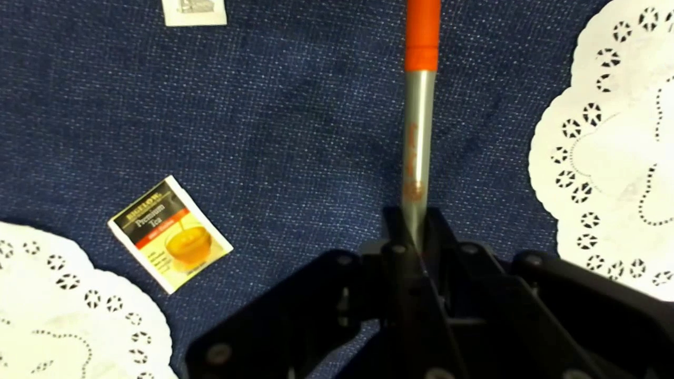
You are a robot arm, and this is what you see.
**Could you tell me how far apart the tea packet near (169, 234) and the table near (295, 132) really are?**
107 mm.

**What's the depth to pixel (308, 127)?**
239 mm.

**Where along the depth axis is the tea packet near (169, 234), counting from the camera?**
253 mm.

